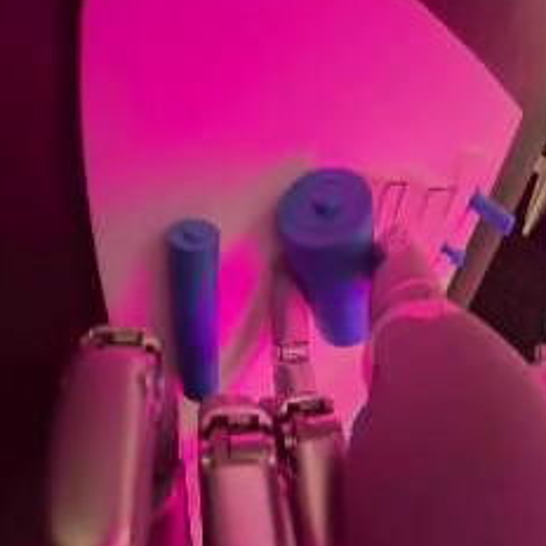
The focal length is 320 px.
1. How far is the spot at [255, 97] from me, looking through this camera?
Around 9.4 cm.
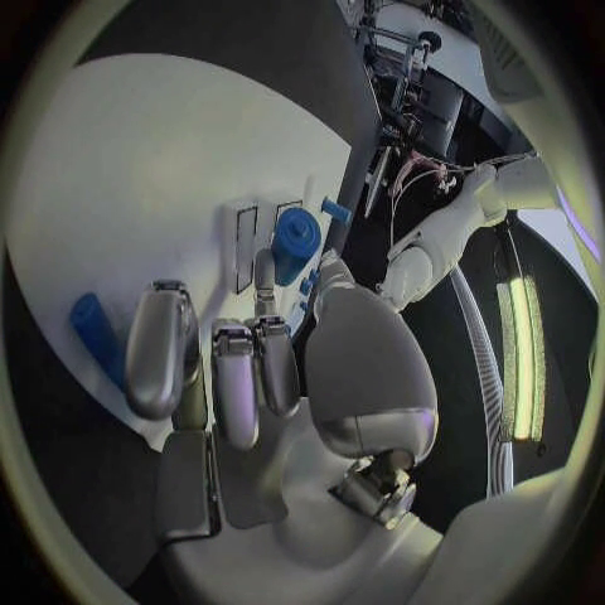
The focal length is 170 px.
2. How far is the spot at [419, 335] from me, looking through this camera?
Around 126.8 cm.
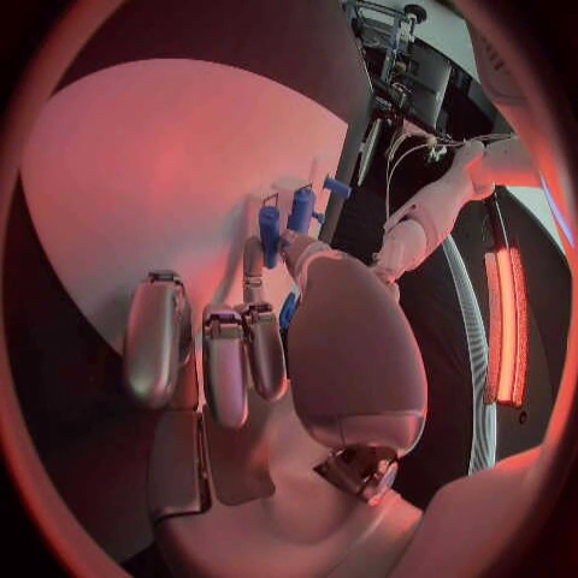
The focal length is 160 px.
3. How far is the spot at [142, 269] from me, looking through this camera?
Around 5.9 cm.
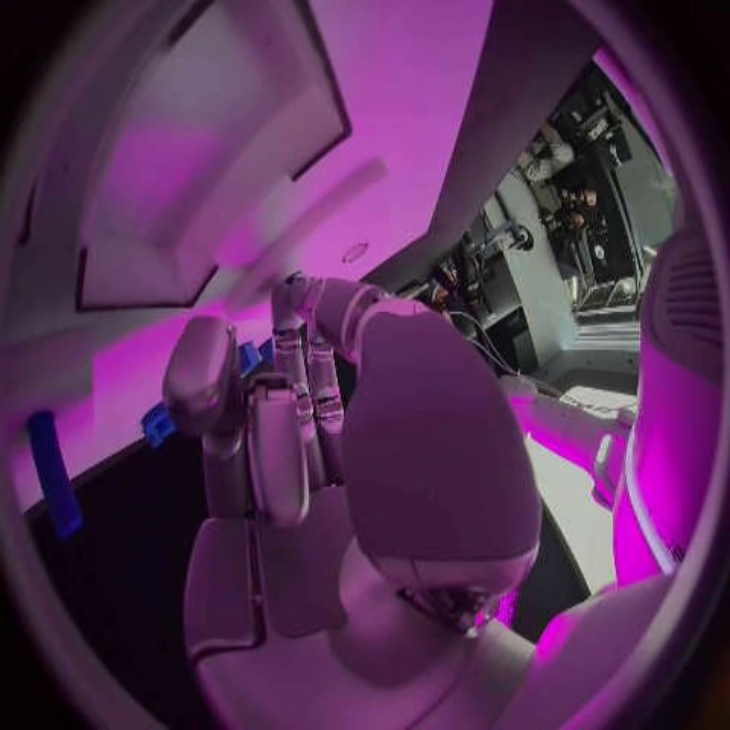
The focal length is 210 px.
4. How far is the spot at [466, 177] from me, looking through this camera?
Around 14.2 cm.
